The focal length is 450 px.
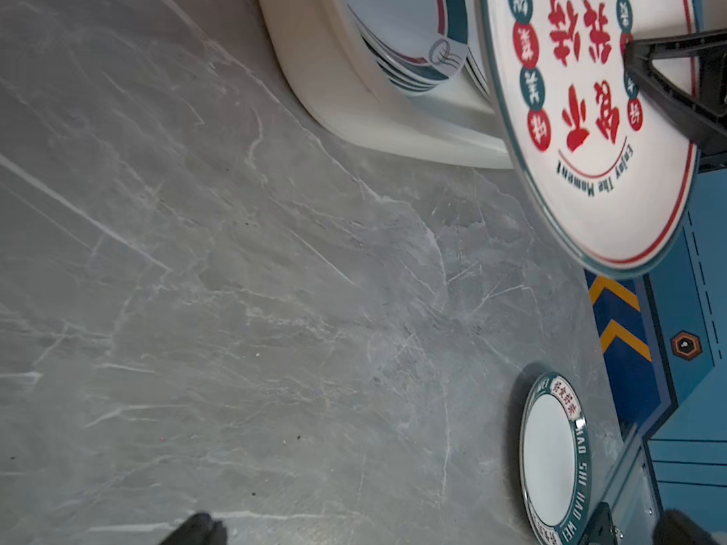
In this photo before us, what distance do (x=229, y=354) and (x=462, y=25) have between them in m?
0.349

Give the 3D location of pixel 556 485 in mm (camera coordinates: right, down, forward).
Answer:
(226, 232, 488)

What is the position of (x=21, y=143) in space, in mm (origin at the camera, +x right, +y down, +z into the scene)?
(-147, -53, 228)

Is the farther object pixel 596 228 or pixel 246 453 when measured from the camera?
pixel 246 453

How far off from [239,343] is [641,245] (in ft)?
0.749

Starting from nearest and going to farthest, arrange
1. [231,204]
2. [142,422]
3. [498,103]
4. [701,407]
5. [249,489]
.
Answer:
[498,103] → [142,422] → [249,489] → [231,204] → [701,407]

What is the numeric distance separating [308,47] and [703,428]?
2.555 feet

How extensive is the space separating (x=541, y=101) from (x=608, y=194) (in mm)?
66

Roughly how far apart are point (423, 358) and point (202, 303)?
0.185 m

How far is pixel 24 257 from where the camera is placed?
0.221 metres

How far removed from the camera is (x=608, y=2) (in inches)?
8.74

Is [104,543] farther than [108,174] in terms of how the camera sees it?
No

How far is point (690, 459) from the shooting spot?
66.6 cm

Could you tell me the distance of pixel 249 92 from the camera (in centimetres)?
31.2

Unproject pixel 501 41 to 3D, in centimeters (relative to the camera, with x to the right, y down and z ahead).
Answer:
(5.6, -8.6, 17.5)

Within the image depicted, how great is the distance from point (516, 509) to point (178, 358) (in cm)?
36.0

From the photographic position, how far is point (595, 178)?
0.703ft

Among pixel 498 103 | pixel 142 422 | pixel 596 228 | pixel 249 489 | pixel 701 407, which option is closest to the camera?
pixel 498 103

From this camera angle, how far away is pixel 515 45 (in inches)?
7.11

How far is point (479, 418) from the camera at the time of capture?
16.41 inches

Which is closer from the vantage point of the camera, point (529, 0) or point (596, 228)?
point (529, 0)

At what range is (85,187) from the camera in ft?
0.792

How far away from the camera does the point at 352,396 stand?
0.322m
